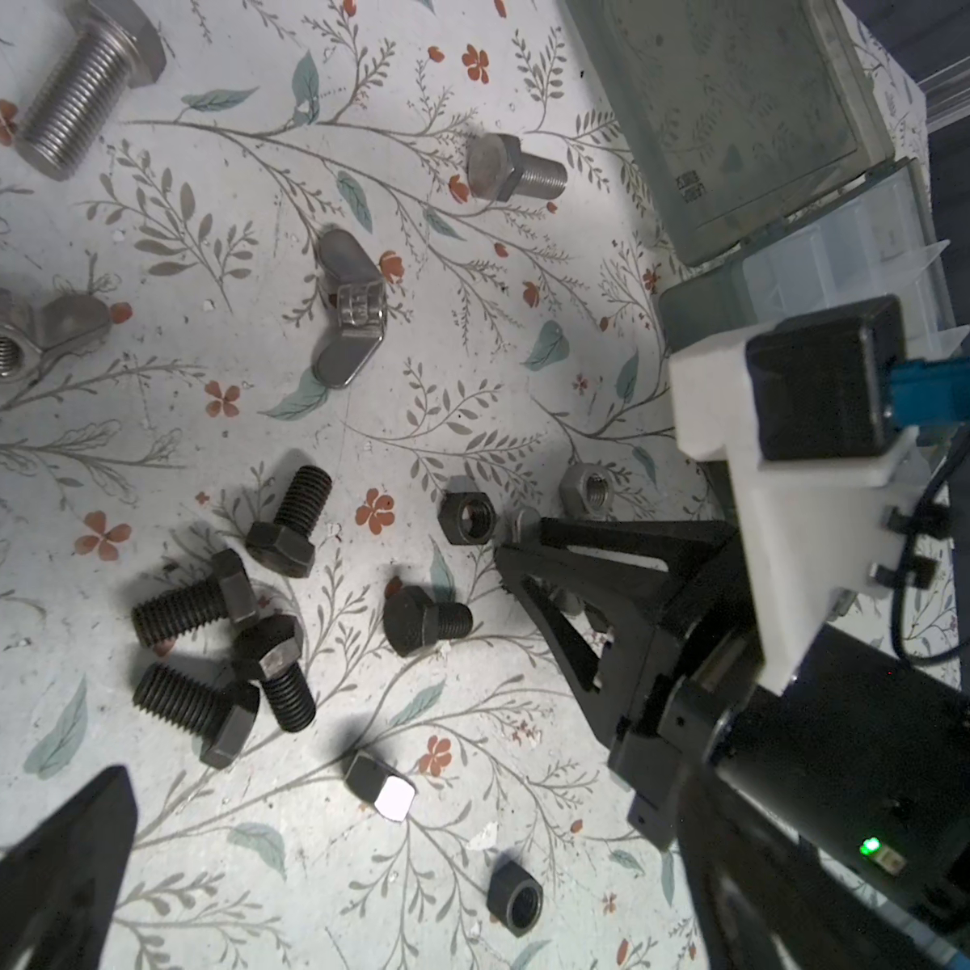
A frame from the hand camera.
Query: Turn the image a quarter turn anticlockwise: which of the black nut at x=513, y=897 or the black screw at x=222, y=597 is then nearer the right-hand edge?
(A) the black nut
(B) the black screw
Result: (A)
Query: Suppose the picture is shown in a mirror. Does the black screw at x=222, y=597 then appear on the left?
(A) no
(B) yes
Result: (A)
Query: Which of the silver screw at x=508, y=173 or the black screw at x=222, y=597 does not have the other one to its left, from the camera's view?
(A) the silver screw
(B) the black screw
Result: (B)
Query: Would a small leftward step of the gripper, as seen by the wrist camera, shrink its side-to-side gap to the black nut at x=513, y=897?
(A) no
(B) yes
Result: (A)
